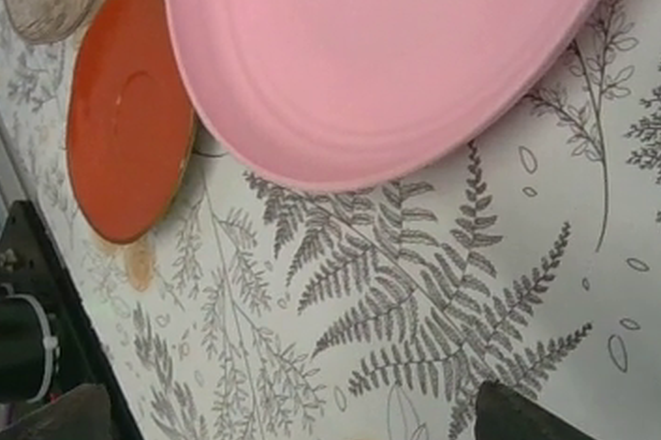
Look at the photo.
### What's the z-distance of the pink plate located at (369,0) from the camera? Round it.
25 cm.

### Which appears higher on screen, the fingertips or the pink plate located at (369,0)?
The pink plate located at (369,0).

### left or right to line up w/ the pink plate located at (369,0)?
Right.

